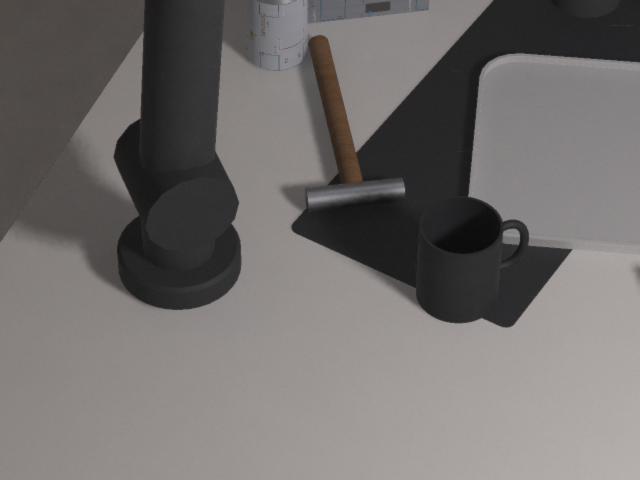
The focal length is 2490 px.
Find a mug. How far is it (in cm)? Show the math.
Location: (462, 258)
Edges: (429, 314), (488, 205)
Span in the image = √((488 - 429)² + (314 - 205)²) = 124 px
Physical span ≈ 13.6 cm
Distance from the camera = focal length · physical span / span in the image = 2490 · 13.6 / 124 = 273.1 cm
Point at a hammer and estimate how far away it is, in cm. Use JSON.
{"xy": [343, 146], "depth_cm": 284.5}
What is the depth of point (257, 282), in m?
2.73
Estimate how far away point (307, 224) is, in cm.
279.3
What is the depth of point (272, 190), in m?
2.83
